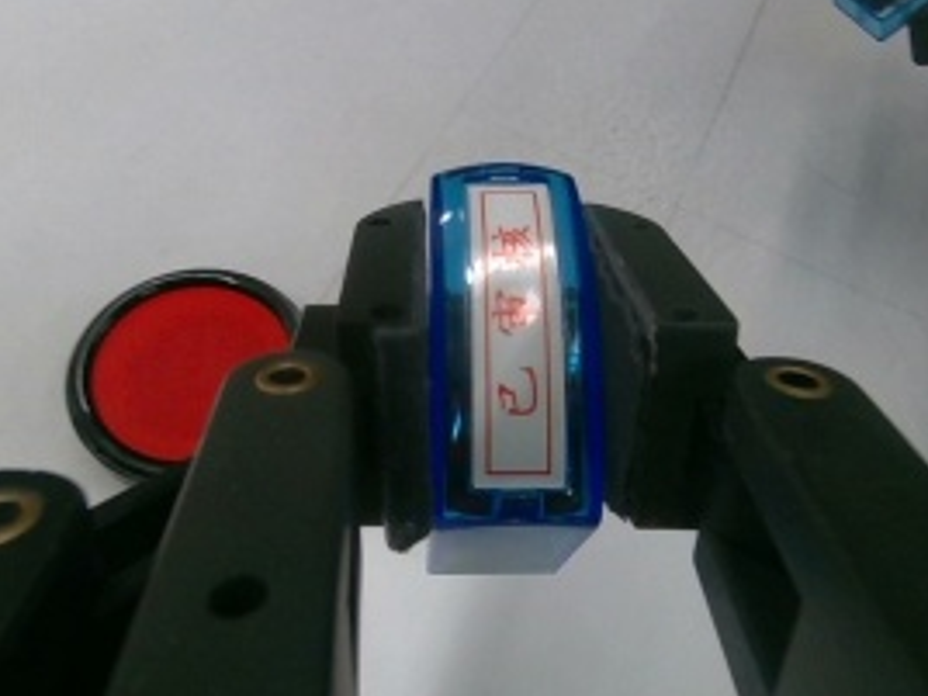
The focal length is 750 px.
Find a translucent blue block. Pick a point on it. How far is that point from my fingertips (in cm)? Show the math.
Where the fingertips would meet: pixel (483, 307), depth ≈ 10.8 cm
Translucent blue block: pixel (514, 278), depth ≈ 8.4 cm
Forward = object depth - fingertip depth = 8.4 - 10.8 = -2.4 cm
Right of the fingertips ≈ 0.2 cm
Down from the fingertips ≈ -0.2 cm
Straight-line distance = √(forward² + right² + down²) = √((-2.4)² + 0.2² + (-0.2)²) = 2.4 cm
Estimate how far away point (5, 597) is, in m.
0.053
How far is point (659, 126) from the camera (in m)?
0.303
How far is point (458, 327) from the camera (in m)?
0.084
